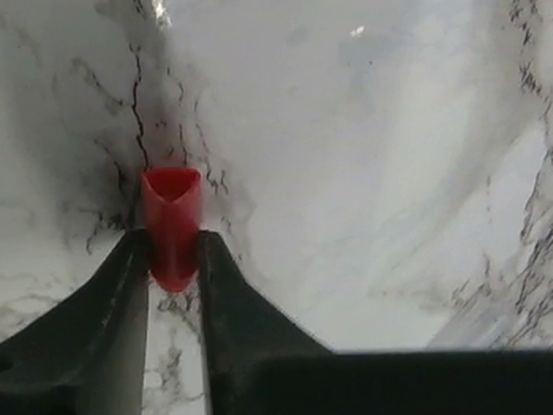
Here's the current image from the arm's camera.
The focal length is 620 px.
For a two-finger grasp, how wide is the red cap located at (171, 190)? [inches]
Around 0.4 inches, I'd say.
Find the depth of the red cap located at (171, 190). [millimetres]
Approximately 134 millimetres.
